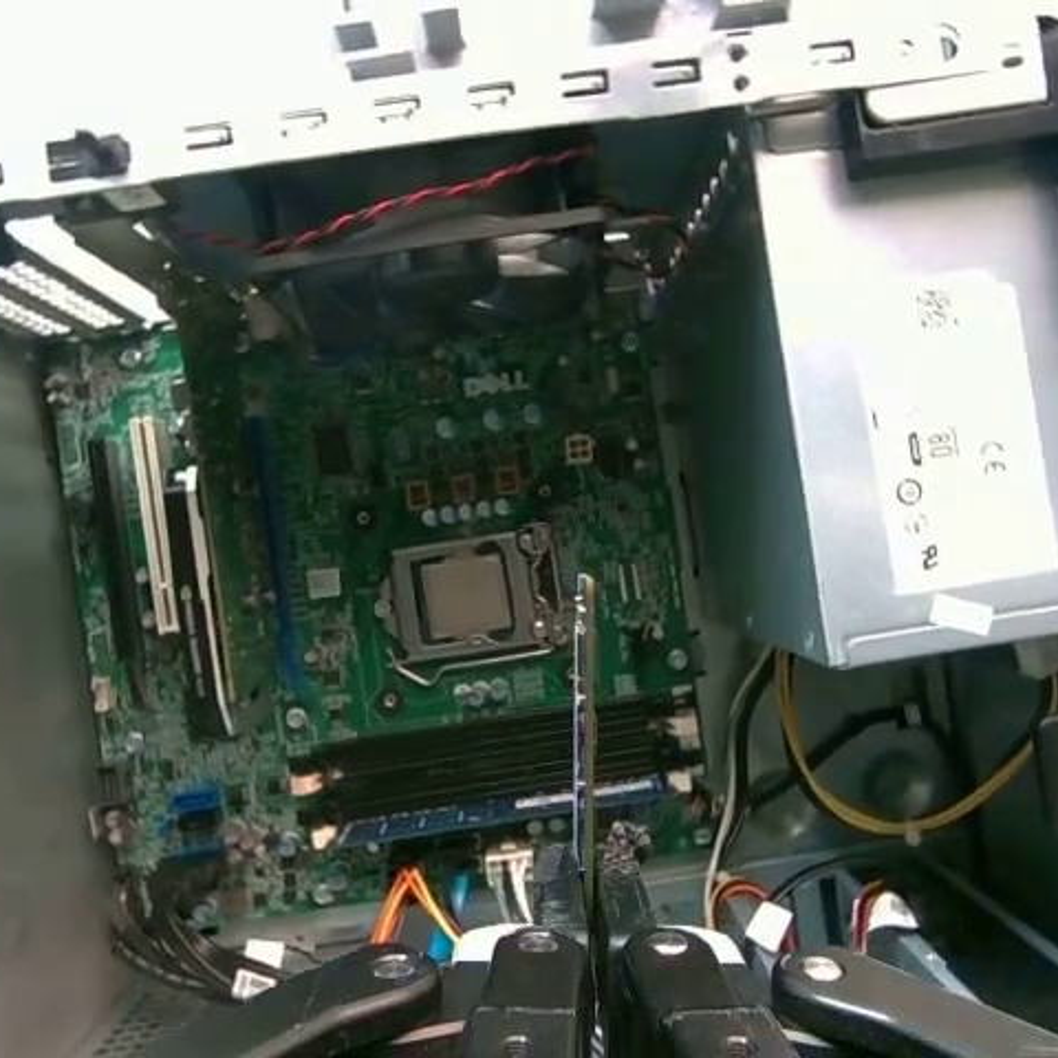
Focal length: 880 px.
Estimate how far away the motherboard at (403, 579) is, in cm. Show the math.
Actual span: about 24.4 cm
Opposite edges: (82, 614), (678, 550)
Span in the image = sqrt((678 - 82)^2 + (614 - 550)^2) = 599 px
Depth = focal length * actual span / span in the image = 880 * 24.4 / 599 = 35.8 cm
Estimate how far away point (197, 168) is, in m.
0.200
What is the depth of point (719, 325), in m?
0.275
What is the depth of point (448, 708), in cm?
35.6
